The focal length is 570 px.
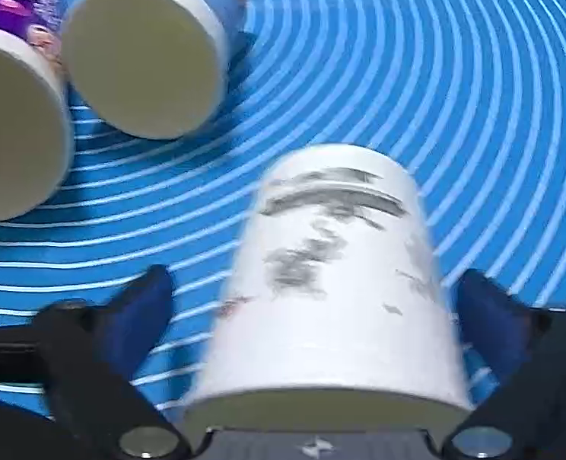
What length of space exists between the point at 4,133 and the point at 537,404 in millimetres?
181

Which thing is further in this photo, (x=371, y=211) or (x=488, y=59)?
(x=488, y=59)

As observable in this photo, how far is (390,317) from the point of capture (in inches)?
4.05

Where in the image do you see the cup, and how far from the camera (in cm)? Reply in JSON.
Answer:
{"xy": [332, 290], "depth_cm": 10.8}

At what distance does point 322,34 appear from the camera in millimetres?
267

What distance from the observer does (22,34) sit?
0.182m

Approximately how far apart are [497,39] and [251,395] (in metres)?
0.233

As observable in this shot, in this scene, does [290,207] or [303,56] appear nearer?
[290,207]

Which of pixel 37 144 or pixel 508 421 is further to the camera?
pixel 37 144

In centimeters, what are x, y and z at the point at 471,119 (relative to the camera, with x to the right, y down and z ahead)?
(7.8, -4.5, 22.4)

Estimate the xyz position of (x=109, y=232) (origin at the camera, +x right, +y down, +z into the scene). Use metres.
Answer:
(-0.064, 0.002, 0.202)

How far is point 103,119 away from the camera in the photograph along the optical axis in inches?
8.82

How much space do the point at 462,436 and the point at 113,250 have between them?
0.516 ft

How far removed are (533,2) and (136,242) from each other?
0.244 meters

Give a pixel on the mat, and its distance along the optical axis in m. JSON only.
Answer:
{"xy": [469, 39], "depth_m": 0.259}

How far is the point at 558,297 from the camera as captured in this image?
17.2 cm

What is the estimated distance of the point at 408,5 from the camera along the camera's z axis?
0.280 metres

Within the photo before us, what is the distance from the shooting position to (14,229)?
20.5 centimetres

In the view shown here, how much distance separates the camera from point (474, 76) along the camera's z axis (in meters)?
0.241
